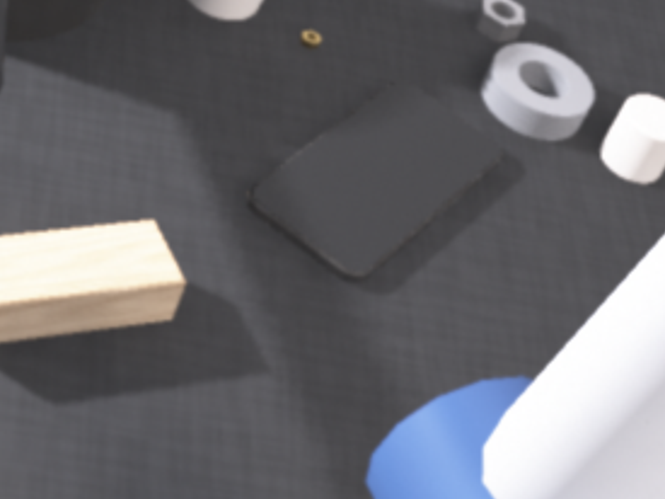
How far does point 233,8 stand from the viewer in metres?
1.117

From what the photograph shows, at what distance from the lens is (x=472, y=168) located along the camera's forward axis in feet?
3.566

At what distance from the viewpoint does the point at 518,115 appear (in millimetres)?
1131

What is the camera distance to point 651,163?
1.129 meters

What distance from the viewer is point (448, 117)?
3.648ft

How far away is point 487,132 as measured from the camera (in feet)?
3.700
